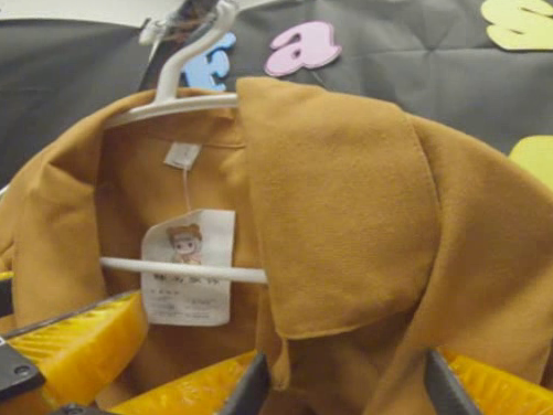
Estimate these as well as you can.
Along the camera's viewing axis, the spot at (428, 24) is 0.569m out.
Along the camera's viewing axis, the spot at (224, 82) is 0.830m out.
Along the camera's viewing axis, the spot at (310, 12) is 0.762m out.
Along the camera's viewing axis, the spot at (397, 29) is 0.617m out.
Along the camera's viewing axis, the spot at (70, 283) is 0.152m out.
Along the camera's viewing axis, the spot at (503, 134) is 0.504m out.
